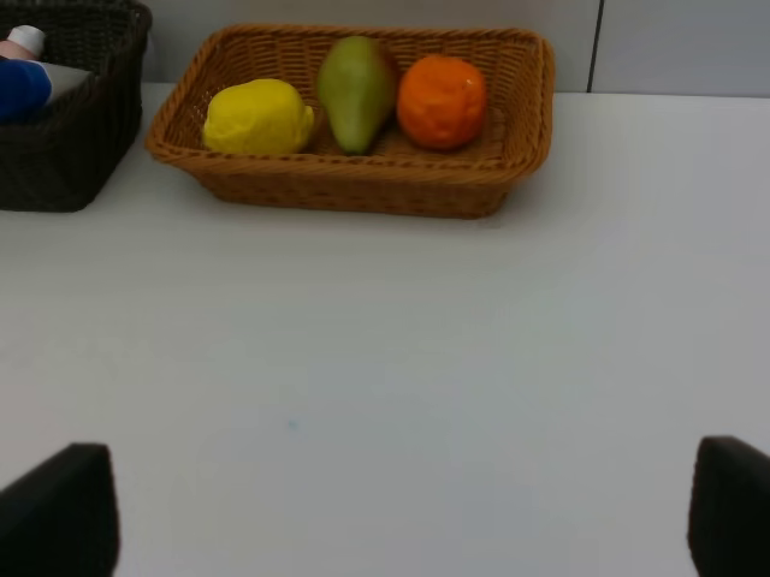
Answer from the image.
Right or left: which way to slide the gripper toward the tan basket at (x=360, y=188)? It's left for the tan basket at (x=360, y=188).
How far must the jaws travel forward to reach the level of the tan basket at (x=360, y=188)? 43.0 centimetres in the pointing direction.
